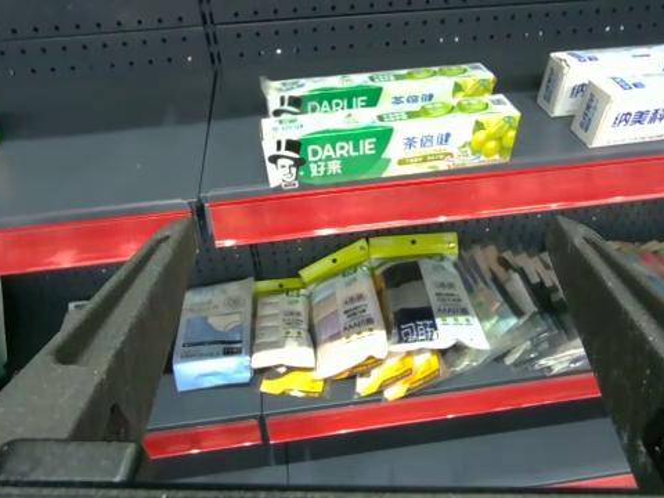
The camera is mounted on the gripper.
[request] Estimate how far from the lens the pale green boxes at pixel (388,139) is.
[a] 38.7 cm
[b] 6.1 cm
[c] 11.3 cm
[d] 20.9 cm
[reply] [a]
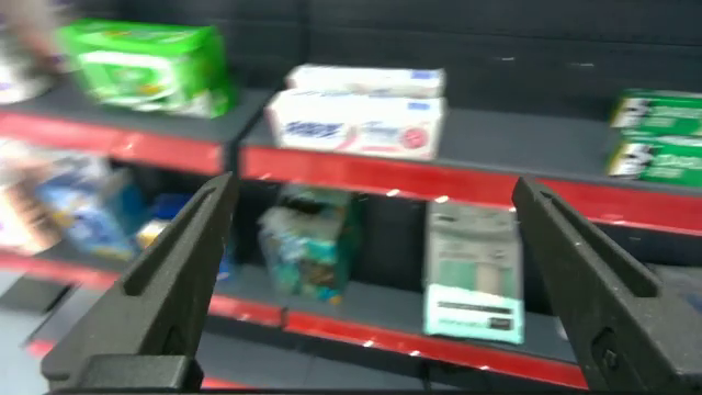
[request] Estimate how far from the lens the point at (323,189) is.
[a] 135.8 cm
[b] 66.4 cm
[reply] [b]
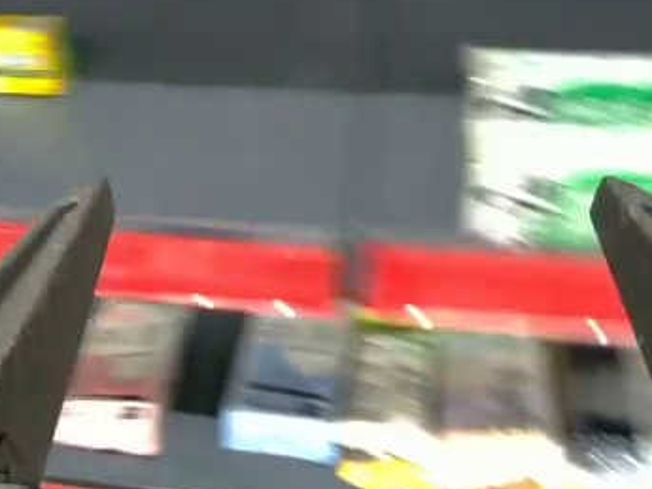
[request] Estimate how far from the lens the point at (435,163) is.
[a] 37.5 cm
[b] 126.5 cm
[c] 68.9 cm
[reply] [a]
